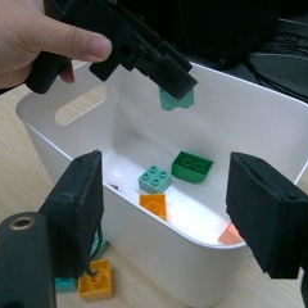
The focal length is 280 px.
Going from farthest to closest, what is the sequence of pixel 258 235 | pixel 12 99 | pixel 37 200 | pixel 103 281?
pixel 12 99
pixel 37 200
pixel 103 281
pixel 258 235

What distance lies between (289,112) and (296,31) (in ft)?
7.702

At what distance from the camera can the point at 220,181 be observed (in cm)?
37.3

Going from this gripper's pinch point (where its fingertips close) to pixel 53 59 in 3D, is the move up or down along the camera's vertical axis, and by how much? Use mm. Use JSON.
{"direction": "up", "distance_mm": 87}

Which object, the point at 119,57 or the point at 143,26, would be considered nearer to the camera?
the point at 119,57

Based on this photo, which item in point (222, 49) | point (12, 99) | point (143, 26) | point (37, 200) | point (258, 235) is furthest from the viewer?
point (222, 49)

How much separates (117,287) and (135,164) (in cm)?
17.1

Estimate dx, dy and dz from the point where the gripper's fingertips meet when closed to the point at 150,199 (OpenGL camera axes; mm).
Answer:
(-8, -49, -224)

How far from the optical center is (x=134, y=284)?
292mm

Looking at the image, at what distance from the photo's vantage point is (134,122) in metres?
0.424

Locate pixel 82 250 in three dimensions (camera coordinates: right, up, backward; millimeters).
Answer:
(-19, -26, -73)

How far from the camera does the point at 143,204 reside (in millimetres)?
335

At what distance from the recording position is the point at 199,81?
324mm

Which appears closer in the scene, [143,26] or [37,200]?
[143,26]

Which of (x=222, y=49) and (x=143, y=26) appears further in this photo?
(x=222, y=49)

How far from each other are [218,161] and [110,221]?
0.181 meters

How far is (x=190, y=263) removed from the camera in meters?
0.190

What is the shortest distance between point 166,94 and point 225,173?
0.534 ft

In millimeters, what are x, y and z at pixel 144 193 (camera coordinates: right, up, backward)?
(-13, -52, -370)

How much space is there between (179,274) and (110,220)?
0.073 metres

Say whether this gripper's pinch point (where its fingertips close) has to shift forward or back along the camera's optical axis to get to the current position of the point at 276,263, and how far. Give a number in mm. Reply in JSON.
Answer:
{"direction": "back", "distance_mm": 38}

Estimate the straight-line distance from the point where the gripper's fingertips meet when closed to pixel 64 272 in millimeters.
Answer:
55

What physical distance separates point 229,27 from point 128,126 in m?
1.489

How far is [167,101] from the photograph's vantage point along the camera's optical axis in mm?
260

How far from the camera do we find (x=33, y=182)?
15.46 inches

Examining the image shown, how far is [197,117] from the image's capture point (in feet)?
1.172

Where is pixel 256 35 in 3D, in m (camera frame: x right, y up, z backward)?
(0.675, 0.788, -1.870)
